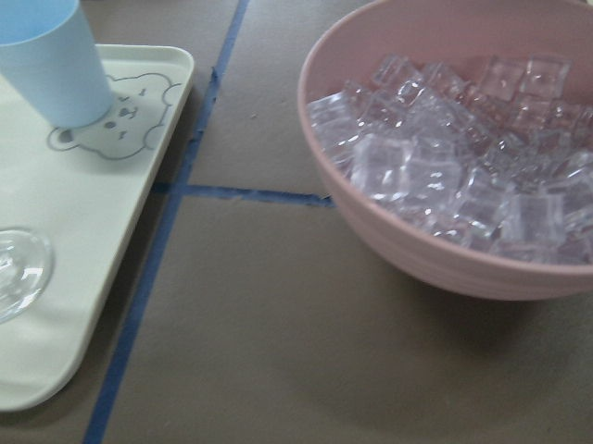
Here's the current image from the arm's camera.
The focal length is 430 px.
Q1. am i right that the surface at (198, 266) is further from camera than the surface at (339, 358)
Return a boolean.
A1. true

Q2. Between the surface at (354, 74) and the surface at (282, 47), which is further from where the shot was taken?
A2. surface at (282, 47)

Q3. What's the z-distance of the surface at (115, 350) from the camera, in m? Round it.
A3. 0.24

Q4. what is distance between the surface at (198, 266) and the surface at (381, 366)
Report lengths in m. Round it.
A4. 0.12

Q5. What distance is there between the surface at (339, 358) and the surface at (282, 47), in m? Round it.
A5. 0.29

